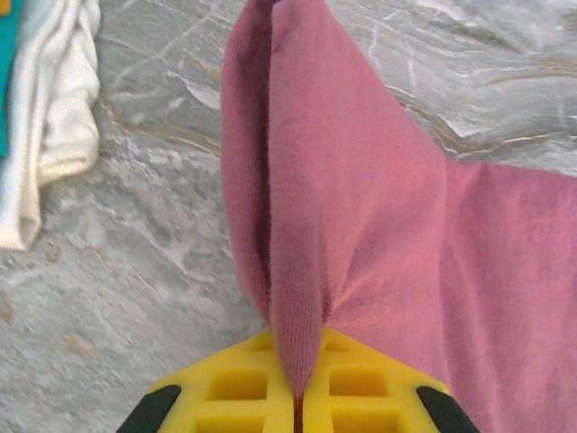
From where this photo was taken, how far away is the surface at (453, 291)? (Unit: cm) 18.4 cm
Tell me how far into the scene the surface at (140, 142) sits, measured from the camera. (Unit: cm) 20.0 cm
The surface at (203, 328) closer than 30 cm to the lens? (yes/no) Yes
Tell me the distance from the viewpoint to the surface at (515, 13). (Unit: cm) 25.7 cm
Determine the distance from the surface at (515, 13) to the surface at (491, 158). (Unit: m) 0.122 m
